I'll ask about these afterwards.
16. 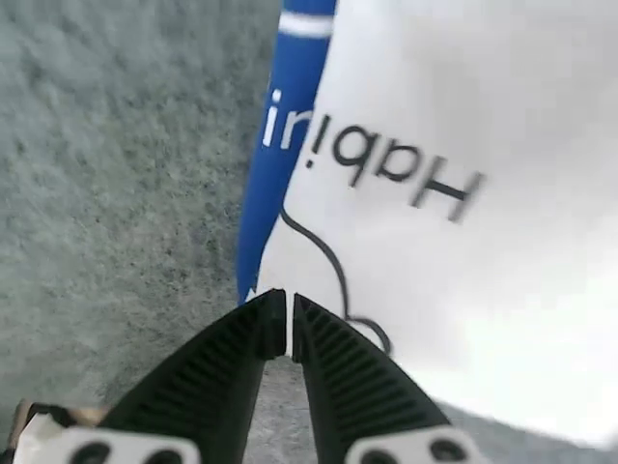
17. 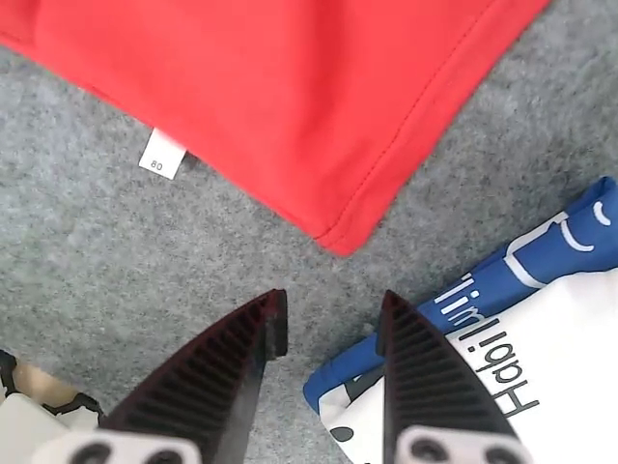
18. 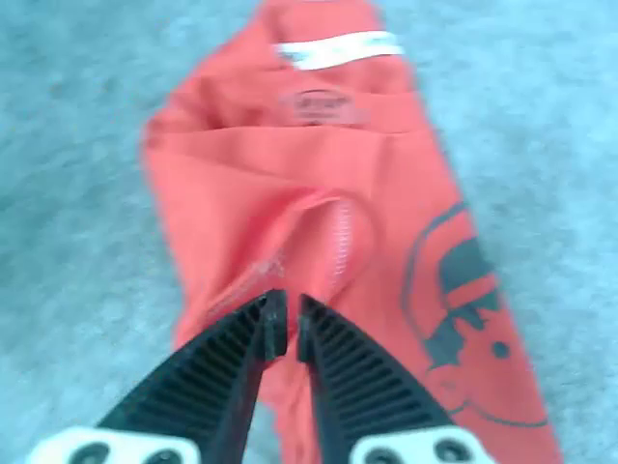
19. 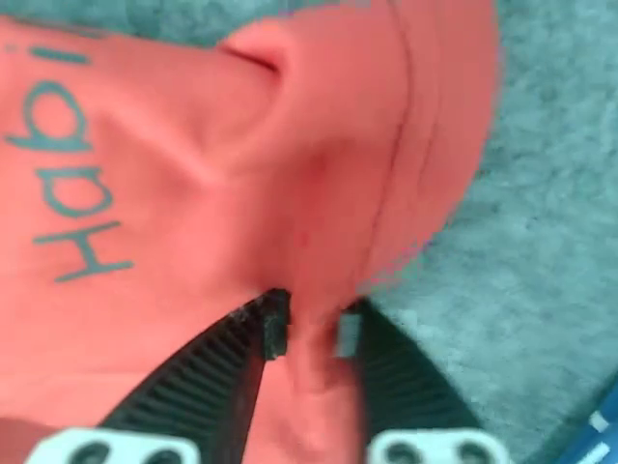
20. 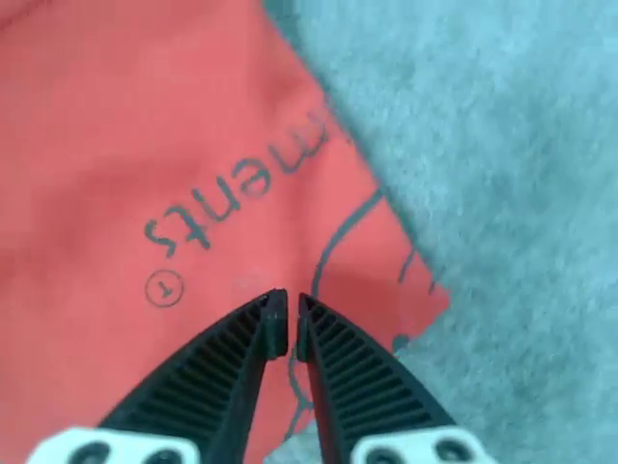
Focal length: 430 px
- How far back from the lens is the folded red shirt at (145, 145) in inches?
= 5.4
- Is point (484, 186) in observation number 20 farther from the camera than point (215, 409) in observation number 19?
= Yes.
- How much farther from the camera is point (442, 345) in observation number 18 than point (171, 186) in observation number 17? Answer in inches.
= 1.3
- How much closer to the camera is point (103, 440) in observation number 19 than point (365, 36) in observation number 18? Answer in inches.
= 4.1
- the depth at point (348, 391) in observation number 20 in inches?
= 3.6
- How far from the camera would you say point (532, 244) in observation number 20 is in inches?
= 6.8
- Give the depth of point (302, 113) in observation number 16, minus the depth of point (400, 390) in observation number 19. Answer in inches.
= 1.8
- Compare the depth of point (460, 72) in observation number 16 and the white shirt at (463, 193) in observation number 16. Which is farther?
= white shirt at (463, 193) in observation number 16
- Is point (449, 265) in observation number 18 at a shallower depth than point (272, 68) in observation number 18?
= No.
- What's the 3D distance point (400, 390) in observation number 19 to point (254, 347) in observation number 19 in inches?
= 1.5
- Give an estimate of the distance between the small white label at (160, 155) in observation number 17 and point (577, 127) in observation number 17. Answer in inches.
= 6.9
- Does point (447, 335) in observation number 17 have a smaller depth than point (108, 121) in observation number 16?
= No.
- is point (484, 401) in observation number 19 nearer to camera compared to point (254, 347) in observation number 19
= No.
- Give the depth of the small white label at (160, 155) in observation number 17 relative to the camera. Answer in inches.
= 7.2
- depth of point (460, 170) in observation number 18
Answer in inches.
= 8.2
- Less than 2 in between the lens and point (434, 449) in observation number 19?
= No.
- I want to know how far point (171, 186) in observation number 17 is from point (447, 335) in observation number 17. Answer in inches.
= 5.5
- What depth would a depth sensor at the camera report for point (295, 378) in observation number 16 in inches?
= 9.0
